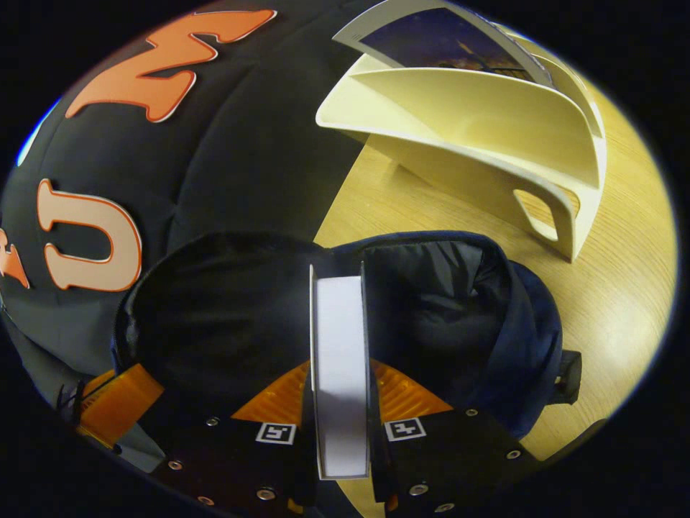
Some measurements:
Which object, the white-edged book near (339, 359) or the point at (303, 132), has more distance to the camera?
The point at (303, 132).
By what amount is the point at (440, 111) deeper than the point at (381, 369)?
About 10.4 centimetres.
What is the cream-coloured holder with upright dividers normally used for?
Holding papers or books
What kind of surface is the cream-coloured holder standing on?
It is standing on a light surface with a wood grain.
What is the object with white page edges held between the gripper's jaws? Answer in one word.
Book
